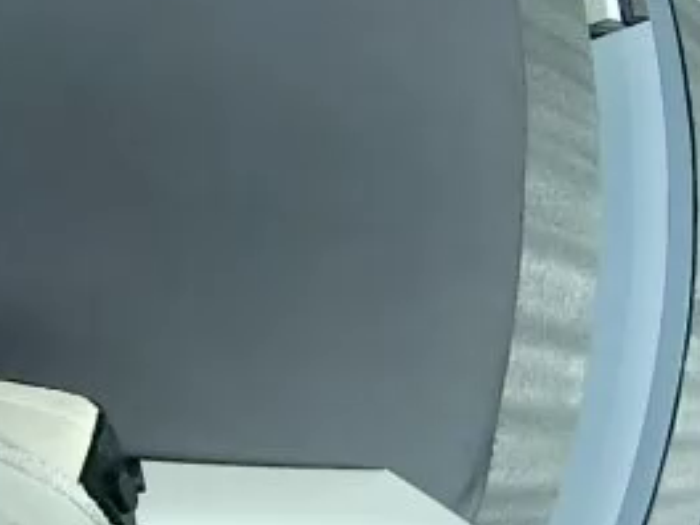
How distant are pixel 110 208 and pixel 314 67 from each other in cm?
18.7

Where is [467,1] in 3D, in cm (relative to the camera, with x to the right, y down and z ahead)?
(13.0, -24.5, 49.0)

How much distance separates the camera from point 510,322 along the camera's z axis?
49.1cm

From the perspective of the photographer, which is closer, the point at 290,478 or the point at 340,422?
the point at 290,478

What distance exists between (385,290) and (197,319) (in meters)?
0.147

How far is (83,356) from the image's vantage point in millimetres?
327

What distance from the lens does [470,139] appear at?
0.476 m

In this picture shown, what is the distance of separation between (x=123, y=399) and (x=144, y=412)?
1.7cm

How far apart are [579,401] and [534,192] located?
0.212m

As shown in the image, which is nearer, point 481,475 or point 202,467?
point 202,467

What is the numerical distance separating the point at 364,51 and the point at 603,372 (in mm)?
400

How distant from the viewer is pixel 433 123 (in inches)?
18.04

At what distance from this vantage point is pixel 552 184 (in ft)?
1.720

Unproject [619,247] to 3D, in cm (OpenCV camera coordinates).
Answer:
(30.7, -2.7, 57.7)

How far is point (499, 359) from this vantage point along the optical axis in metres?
0.485

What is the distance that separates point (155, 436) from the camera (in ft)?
1.138

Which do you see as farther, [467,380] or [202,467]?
[467,380]

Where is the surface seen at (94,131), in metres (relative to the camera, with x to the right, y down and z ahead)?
(-0.161, -0.091, 0.336)

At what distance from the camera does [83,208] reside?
1.085ft

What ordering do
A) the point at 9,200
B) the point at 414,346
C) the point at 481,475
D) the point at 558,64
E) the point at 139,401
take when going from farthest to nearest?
the point at 558,64 > the point at 481,475 > the point at 414,346 > the point at 139,401 > the point at 9,200

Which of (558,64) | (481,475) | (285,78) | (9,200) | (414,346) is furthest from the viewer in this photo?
(558,64)

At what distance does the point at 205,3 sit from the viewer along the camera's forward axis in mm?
375

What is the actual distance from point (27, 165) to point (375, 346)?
0.279m
